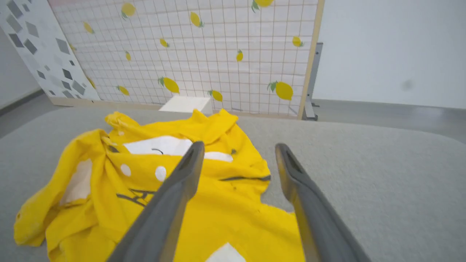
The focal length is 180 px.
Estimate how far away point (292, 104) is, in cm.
84.9
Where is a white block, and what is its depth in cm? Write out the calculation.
Location: (180, 104)
Opposite edges: (165, 103), (211, 106)
Size in pixels = √((211 − 165)² + (106 − 103)²) = 46 px
True size ≈ 24.0 cm
Depth = focal length × true size / size in pixels = 180 × 24.0 / 46 = 93.9 cm
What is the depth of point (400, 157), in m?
0.286
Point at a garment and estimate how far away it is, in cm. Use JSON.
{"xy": [115, 166], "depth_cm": 24.3}
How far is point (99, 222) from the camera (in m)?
0.192
